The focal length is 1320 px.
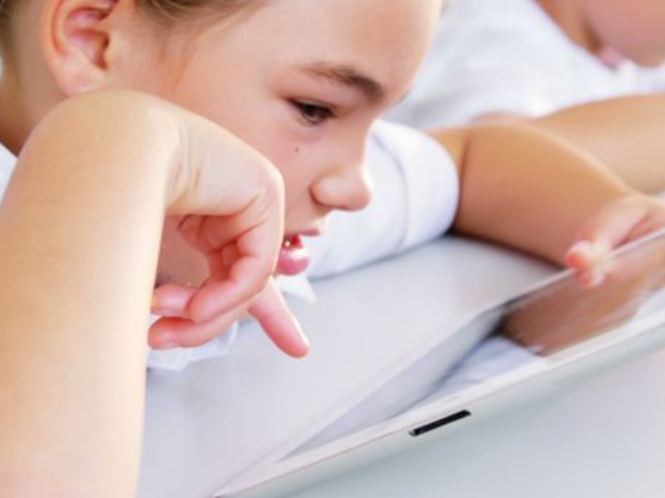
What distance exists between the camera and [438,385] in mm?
598

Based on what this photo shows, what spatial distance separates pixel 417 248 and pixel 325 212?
0.73ft

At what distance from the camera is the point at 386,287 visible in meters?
0.82

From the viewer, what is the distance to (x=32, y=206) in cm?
48

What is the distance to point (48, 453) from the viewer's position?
418mm

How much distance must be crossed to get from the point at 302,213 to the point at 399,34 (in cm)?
11

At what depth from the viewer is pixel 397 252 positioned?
0.89 m

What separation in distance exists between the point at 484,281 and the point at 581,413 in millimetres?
238

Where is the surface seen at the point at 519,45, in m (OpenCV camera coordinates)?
(0.19, -0.21, 1.34)

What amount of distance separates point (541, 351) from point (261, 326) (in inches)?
6.2

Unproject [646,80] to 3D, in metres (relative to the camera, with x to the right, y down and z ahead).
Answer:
(0.36, -0.19, 1.51)

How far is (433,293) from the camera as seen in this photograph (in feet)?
2.63

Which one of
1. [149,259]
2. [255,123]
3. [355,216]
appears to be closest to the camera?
[149,259]

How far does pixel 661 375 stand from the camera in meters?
0.63

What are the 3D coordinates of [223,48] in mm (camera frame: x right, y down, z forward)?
(-54, -99, 648)

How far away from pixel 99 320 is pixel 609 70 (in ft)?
3.58

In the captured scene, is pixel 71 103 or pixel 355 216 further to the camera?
pixel 355 216

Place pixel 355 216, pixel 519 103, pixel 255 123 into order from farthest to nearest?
pixel 519 103 → pixel 355 216 → pixel 255 123

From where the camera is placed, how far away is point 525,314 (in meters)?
0.70

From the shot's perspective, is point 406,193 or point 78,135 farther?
point 406,193

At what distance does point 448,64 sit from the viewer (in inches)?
51.3

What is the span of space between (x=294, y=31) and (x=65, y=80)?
12 centimetres
